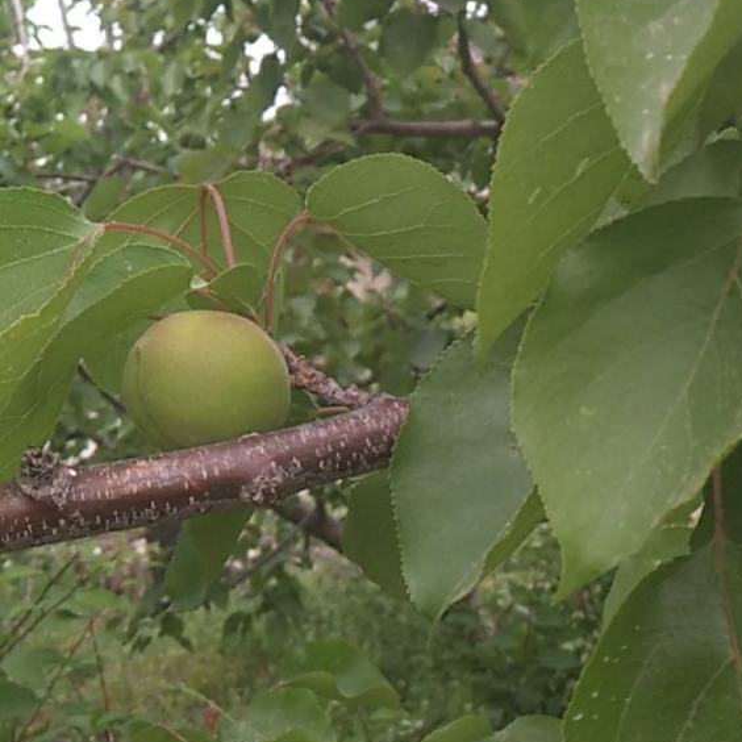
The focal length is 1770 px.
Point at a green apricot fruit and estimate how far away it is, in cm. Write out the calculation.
Pixel: (204, 379)
Edges: (124, 383), (287, 378)
Size in pixels = √((287 − 124)² + (383 − 378)²) = 163 px
Real size ≈ 3.9 cm
Depth = focal length × real size / size in pixels = 1770 × 3.9 / 163 = 42.3 cm
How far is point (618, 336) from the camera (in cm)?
28.9
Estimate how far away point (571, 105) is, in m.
0.283
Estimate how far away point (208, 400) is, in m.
0.418
